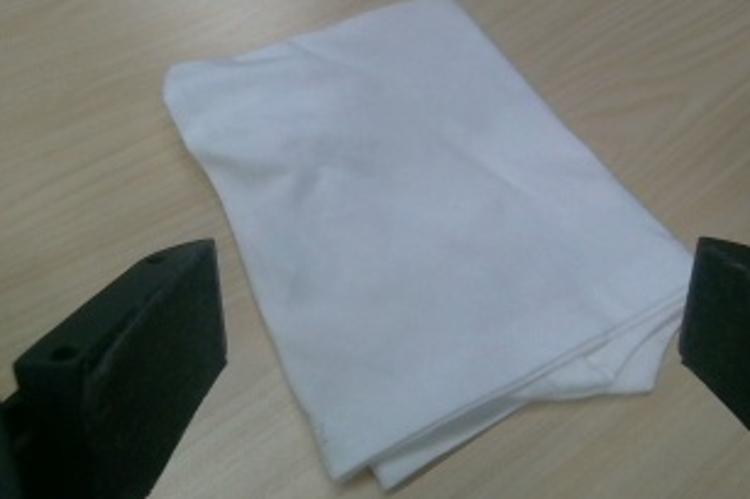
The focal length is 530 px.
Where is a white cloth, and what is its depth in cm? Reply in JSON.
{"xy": [467, 275], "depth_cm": 22.0}
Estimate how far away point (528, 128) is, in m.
0.270
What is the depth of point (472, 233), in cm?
23.3
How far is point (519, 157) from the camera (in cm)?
26.0
